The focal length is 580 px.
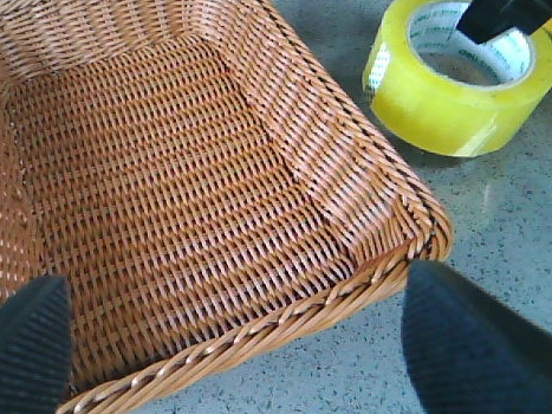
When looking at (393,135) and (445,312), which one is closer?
(445,312)

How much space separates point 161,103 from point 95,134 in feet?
0.18

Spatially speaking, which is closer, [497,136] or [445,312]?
[445,312]

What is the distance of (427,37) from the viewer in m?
0.42

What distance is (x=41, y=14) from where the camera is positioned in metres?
0.44

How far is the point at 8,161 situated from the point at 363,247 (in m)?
0.24

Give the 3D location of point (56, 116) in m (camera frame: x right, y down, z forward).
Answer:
(-0.165, -0.067, 0.425)

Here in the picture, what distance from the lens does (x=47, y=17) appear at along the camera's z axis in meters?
0.44

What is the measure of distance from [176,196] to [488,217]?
20.0 centimetres

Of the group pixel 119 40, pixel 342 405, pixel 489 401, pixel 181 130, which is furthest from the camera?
pixel 119 40

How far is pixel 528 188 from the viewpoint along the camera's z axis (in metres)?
0.39

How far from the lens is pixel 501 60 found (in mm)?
408

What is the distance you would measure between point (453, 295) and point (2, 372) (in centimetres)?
6.9

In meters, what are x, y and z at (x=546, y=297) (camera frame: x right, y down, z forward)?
(0.152, 0.050, 0.343)

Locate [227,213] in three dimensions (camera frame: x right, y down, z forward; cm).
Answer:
(-3.1, 0.4, 36.7)

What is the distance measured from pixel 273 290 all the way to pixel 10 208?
169mm

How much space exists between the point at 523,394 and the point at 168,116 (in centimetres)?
37.4

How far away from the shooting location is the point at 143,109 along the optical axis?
428 mm

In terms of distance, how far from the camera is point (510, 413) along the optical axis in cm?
8.0

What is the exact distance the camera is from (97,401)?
9.53 inches

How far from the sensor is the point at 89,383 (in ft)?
0.99

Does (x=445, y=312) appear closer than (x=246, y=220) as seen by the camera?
Yes

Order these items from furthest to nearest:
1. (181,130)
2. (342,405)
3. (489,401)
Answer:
(181,130)
(342,405)
(489,401)
